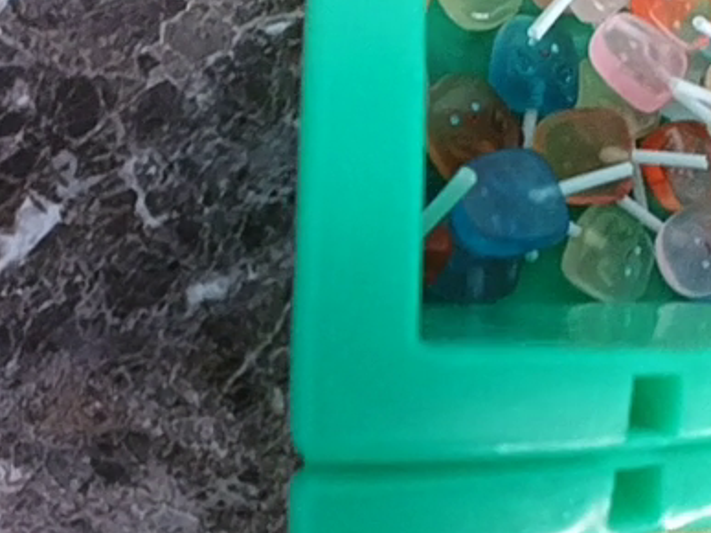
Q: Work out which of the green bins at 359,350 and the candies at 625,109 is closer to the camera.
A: The closer one is the green bins.
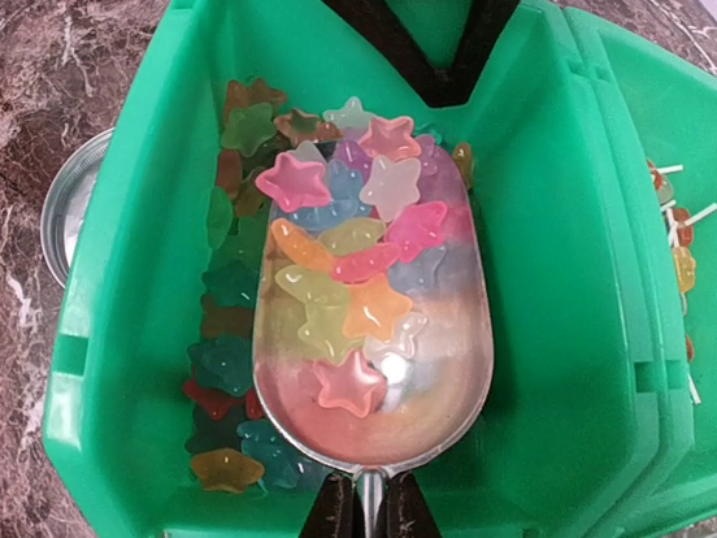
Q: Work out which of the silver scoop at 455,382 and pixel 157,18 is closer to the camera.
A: The closer one is the silver scoop at 455,382.
